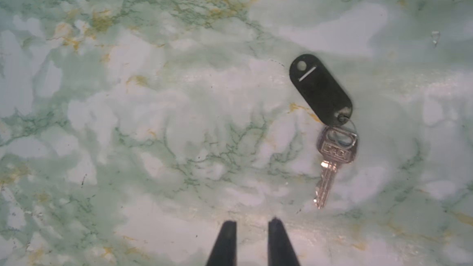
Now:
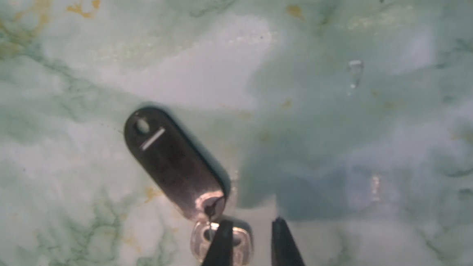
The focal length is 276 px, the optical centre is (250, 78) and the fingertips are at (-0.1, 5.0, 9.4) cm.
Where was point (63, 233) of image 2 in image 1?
[224, 133]
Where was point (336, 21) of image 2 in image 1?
[426, 9]
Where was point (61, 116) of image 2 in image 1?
[247, 54]
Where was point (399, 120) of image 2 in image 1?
[460, 67]
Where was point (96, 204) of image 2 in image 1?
[253, 113]
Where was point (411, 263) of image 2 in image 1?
[464, 165]
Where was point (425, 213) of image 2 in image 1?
out of view
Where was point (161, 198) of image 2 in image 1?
[300, 110]
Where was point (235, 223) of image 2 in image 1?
[347, 130]
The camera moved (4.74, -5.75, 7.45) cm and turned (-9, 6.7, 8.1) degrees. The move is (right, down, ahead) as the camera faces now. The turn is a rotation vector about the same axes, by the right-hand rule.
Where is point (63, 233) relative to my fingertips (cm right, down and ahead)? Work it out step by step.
Match in image 1: (224, 133)
Lens distortion: small
Corrected for the turn = (224, 133) rotated by (9, -6.7, -8.1) degrees = (197, 95)
Shift in y = 95 - 233 = -138 px
Pixels from centre = 95 - 78 = 17 px
Depth = (focal length * move down - pixels from centre * move ahead) / shift = (276 * (-5.75) - 17 * 7.45) / (-138) = (-1587 - 126.65) / (-138) = -1713.65 / (-138) = 12.4 cm
Right of the camera ~ -8.5 cm
Down from the camera ~ 6.6 cm
From the fingertips = (right, down, depth) - fingertips = (-8.5, 6.6, 12.4) - (-0.1, 5.0, 9.4) = (-8.4, 1.6, 3.0) cm
Between the fingers? no
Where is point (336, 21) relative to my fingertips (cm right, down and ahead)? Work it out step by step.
Match in image 1: (426, 9)
Lens distortion: small
Corrected for the turn = (426, 9) rotated by (9, -6.7, -8.1) degrees = (378, -55)
Shift in y = -55 - 21 = -76 px
Pixels from centre = -55 - 78 = -133 px
Depth = (focal length * move down - pixels from centre * move ahead) / shift = (276 * (-5.75) - (-133) * 7.45) / (-76) = (-1587 - (-990.85)) / (-76) = -596.15 / (-76) = 7.8 cm
Right of the camera = (x - centre x) * depth / focal length = (336 - 250) * 7.8 / 276 = 2.4 cm
Down from the camera = (y - centre y) * depth / focal length = (21 - 78) * 7.8 / 276 = -1.6 cm
From the fingertips = (right, down, depth) - fingertips = (2.4, -1.6, 7.8) - (-0.1, 5.0, 9.4) = (2.5, -6.6, -1.6) cm
Between the fingers? no
